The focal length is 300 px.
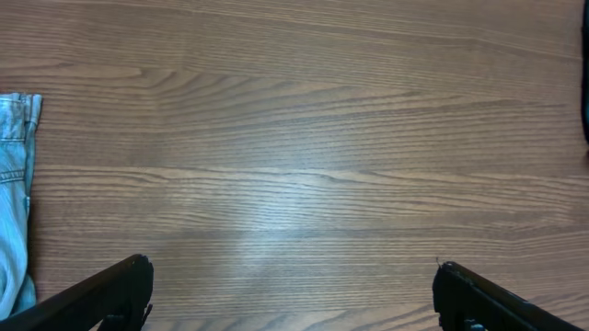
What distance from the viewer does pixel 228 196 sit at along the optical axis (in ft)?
1.123

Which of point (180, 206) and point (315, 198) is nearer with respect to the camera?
point (180, 206)

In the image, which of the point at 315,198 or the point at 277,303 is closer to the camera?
the point at 277,303

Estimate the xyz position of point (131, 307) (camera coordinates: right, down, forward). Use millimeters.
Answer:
(-47, 40, 84)

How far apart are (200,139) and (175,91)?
67mm

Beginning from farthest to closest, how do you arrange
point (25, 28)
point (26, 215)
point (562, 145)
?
point (562, 145) > point (25, 28) > point (26, 215)

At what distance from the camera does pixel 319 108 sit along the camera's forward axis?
0.392 m

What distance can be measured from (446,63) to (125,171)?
46.5 centimetres

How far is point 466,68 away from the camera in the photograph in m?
0.458

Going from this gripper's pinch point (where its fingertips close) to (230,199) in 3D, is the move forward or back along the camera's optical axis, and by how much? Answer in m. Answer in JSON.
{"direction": "forward", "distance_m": 0.247}

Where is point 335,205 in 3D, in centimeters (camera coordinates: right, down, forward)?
(4.8, 4.8, 36.5)

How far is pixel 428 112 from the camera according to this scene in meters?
0.424

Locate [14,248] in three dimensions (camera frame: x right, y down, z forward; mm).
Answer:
(-246, 72, 259)

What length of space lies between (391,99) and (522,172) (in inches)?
8.75

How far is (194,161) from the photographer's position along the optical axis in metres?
0.344

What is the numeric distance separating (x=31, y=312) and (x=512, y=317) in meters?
0.099

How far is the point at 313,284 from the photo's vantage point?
338 millimetres

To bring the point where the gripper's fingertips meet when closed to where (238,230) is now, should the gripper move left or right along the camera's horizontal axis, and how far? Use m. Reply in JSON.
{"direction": "left", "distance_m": 0.063}

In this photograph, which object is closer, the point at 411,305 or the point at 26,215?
the point at 26,215

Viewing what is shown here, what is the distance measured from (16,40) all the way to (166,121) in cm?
18.9

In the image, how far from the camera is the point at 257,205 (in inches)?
13.63

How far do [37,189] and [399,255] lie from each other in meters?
0.408

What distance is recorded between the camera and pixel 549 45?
1.661 feet

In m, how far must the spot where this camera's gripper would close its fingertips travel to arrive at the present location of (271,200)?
0.257

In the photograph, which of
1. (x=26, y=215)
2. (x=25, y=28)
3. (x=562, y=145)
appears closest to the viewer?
(x=26, y=215)

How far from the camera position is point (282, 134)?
37.3 centimetres

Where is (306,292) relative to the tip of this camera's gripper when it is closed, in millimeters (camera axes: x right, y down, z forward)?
(12, 108, 239)
